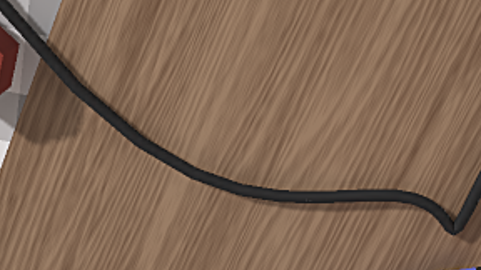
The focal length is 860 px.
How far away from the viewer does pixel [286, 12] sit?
0.396 m

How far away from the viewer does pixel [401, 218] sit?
0.424 m

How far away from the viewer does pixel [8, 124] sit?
0.434 m

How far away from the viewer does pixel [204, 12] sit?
0.401 m

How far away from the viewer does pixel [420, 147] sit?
0.410 m

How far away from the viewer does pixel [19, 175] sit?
0.443 m

